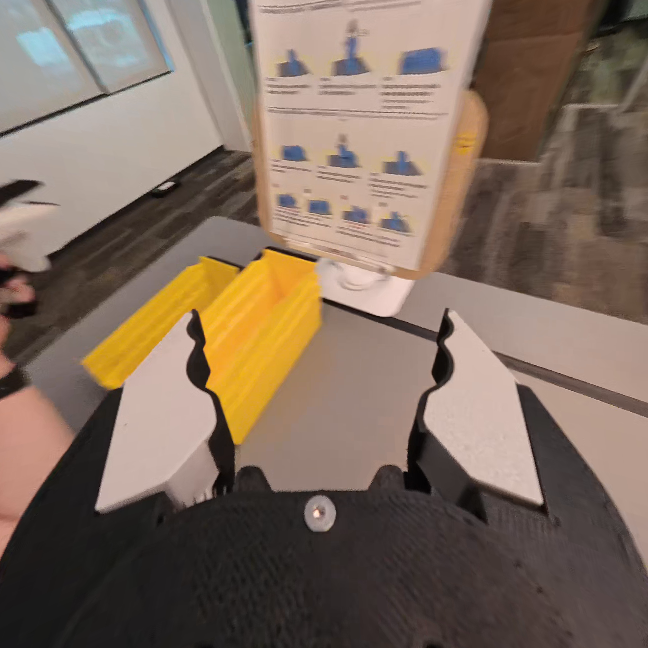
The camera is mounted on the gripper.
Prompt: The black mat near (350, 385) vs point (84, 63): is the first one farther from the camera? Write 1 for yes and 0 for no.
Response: 0

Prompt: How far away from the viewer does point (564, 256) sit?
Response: 151.0 cm

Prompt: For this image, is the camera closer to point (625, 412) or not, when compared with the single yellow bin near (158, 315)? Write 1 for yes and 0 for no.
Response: 1

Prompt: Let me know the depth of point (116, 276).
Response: 198.2 cm

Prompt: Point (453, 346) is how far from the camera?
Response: 9.8 cm

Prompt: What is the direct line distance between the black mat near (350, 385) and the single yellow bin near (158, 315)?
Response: 38.9 cm

